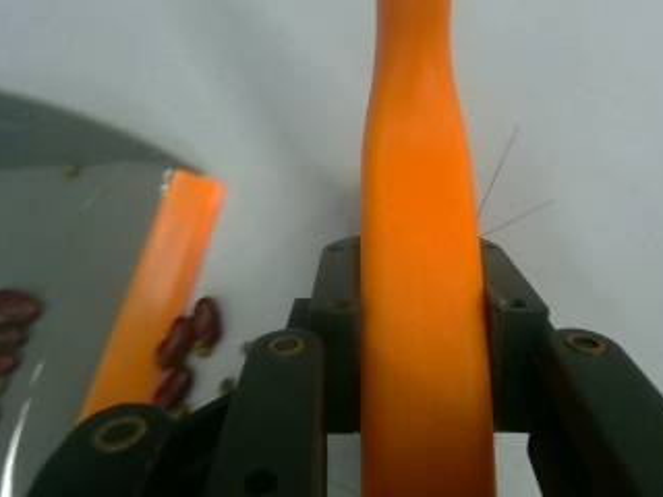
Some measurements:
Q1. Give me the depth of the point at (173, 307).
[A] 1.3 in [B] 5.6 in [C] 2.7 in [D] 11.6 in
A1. B

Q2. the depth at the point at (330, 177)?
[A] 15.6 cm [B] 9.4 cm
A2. A

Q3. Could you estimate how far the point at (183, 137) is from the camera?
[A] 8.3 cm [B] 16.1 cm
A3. B

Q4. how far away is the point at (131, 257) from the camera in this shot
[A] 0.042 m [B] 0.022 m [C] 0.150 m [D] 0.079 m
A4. C

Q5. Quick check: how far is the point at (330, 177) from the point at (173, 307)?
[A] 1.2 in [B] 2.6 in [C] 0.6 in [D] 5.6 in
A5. B

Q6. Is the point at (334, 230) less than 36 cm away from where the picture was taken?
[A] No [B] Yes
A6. B

